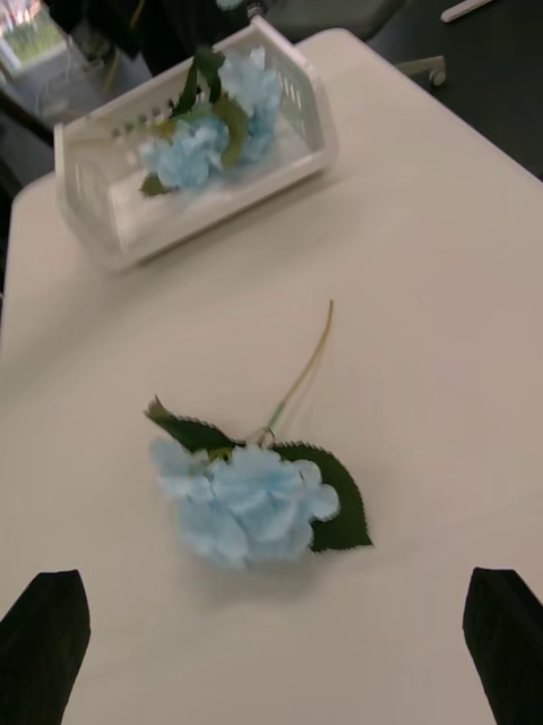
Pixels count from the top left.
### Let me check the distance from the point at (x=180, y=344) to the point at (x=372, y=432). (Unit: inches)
Around 10.1 inches.

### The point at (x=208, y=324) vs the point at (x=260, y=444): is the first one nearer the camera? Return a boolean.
False

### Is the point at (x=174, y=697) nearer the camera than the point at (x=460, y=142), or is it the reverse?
The point at (x=174, y=697) is the nearer one.

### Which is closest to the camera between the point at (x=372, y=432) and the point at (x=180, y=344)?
The point at (x=372, y=432) is nearer.

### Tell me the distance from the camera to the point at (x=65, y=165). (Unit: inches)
I'd estimate 24.9 inches.

